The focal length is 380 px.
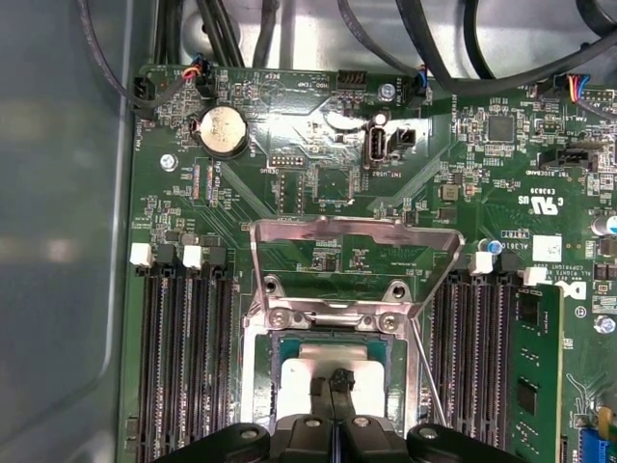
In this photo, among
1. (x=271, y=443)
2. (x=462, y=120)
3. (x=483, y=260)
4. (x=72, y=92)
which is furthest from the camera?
(x=462, y=120)

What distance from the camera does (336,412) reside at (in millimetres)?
125

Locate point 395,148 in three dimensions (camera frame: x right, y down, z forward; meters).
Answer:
(0.039, -0.039, 0.166)

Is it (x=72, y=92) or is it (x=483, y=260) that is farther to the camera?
(x=483, y=260)

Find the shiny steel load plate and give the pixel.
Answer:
[353, 228]

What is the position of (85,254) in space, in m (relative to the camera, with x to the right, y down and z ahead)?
(-0.082, 0.006, 0.140)

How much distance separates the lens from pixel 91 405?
147 millimetres

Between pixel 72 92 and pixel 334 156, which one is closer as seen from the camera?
pixel 72 92

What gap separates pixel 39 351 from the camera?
116mm

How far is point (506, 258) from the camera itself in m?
0.152

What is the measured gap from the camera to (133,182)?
16.8cm

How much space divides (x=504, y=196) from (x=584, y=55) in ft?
0.215

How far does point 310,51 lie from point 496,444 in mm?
198

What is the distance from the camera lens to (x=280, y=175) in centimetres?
16.9

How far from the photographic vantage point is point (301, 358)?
0.159 m

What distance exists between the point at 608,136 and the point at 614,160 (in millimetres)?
11

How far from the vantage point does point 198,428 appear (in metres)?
0.163

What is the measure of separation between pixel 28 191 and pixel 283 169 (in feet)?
0.308
